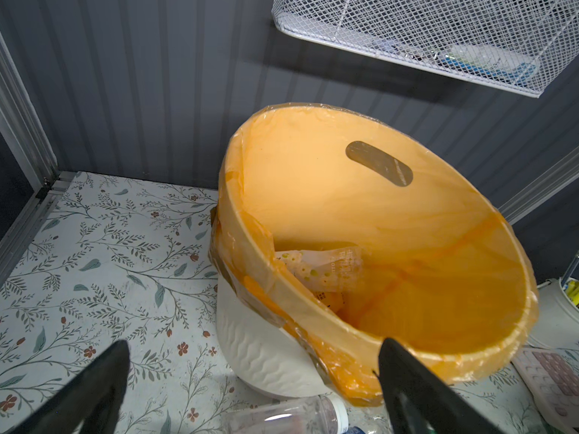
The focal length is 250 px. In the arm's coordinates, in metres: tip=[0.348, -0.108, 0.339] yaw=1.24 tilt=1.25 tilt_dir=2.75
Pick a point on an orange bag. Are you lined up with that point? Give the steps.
Orange bag: pixel (340, 358)
Spot straight below the gripper: below the picture
Gap right in the picture ≈ 0.069 m
Gap up in the picture ≈ 0.018 m
Picture right, in the arm's axes = (cos(yaw), sin(yaw)) = (cos(1.24), sin(1.24)) = (0.325, 0.946)
Picture up, in the arm's axes = (-sin(yaw), cos(yaw)) = (-0.946, 0.325)
Move = gap right × picture right + gap up × picture up = 0.069 × (0.325, 0.946) + 0.018 × (-0.946, 0.325) = (0.005, 0.071) m
New position = tip + move = (0.348, -0.108) + (0.005, 0.071) = (0.353, -0.037) m
Distance to move = √(0.005² + 0.071²) = 0.071 m
Lined up (within 0.02 m)? 0.071 ≥ 0.02, so no
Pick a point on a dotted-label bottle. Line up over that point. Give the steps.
Dotted-label bottle: pixel (317, 269)
Spot straight below the gripper: below the picture
Gap right in the picture ≈ 0.141 m
Gap up in the picture ≈ 0.174 m
Picture right, in the arm's axes = (cos(yaw), sin(yaw)) = (cos(1.24), sin(1.24)) = (0.325, 0.946)
Picture up, in the arm's axes = (-sin(yaw), cos(yaw)) = (-0.946, 0.325)
Move = gap right × picture right + gap up × picture up = 0.141 × (0.325, 0.946) + 0.174 × (-0.946, 0.325) = (-0.119, 0.190) m
New position = tip + move = (0.348, -0.108) + (-0.119, 0.190) = (0.229, 0.082) m
Distance to move = √((-0.119)² + 0.190²) = 0.224 m
Already lined up (within 0.02 m)? 0.224 ≥ 0.02, so no
